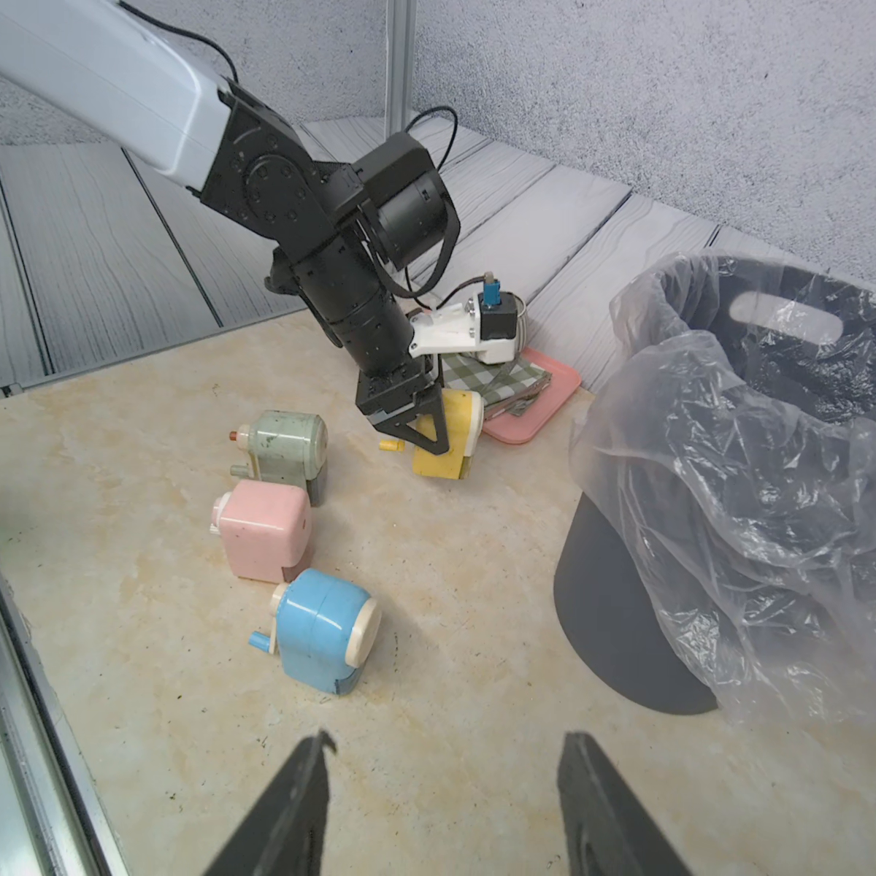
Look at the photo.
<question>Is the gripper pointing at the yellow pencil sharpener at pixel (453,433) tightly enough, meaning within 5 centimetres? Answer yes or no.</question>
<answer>No.</answer>
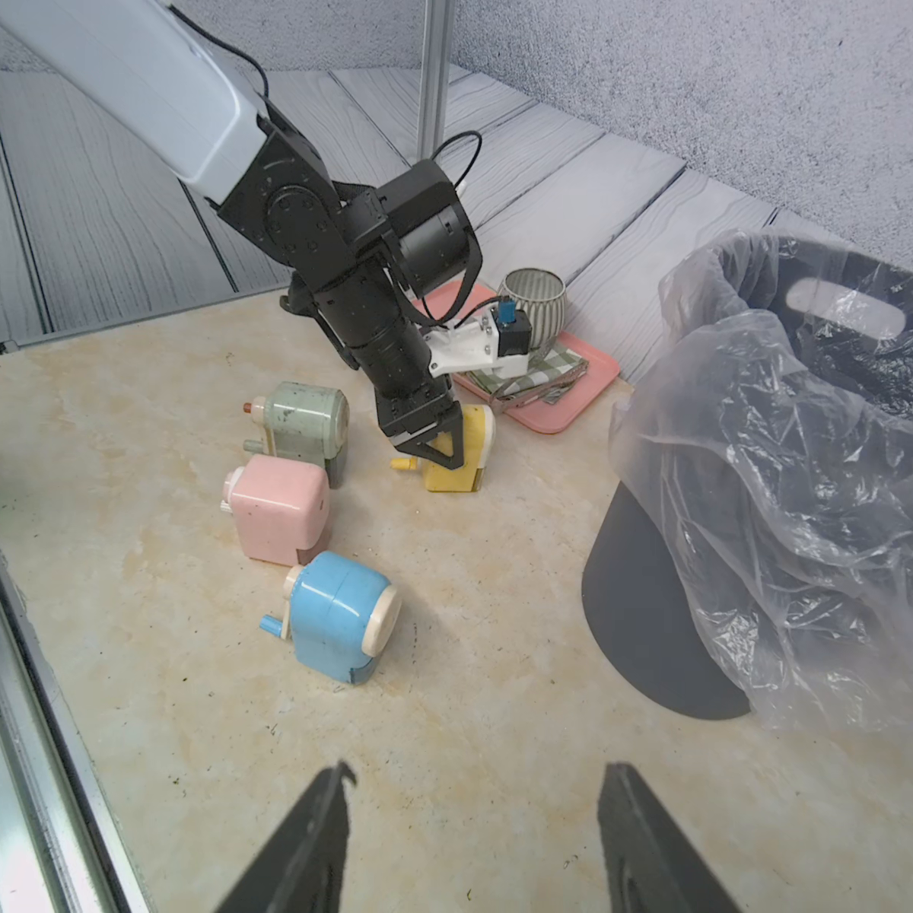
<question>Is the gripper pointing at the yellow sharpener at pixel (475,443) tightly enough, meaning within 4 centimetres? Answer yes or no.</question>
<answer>No.</answer>
